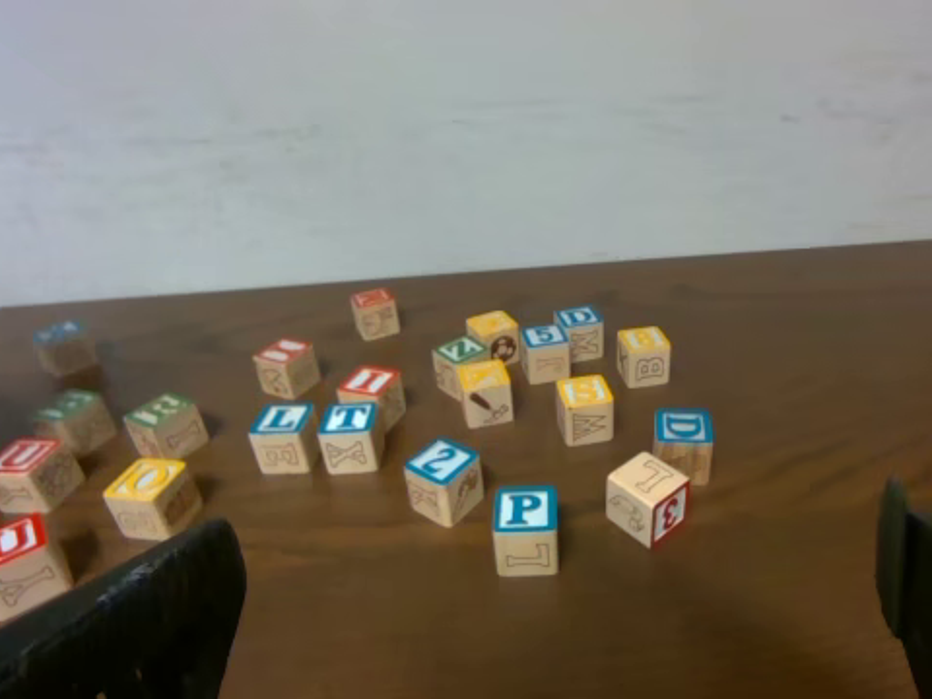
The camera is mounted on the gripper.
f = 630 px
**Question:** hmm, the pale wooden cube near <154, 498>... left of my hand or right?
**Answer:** left

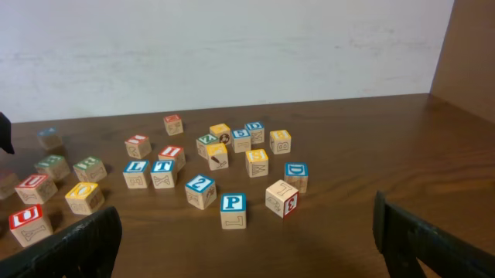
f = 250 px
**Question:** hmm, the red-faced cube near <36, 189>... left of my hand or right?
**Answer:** left

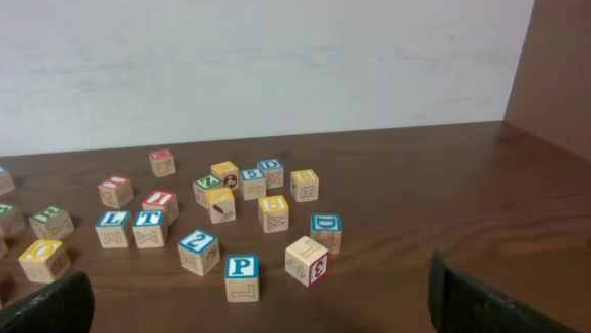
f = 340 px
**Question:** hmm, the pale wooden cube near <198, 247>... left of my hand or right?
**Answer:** left

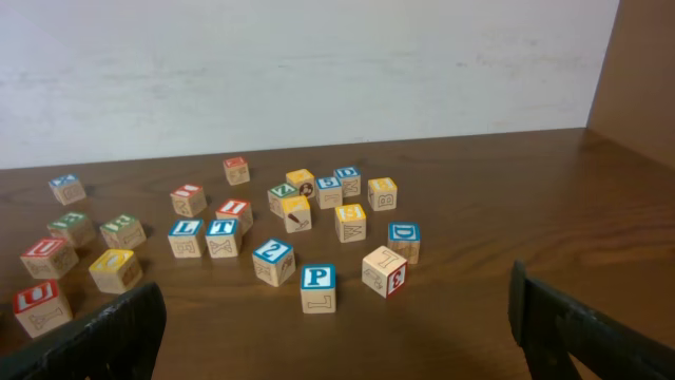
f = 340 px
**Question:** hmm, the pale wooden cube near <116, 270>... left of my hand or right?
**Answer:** left

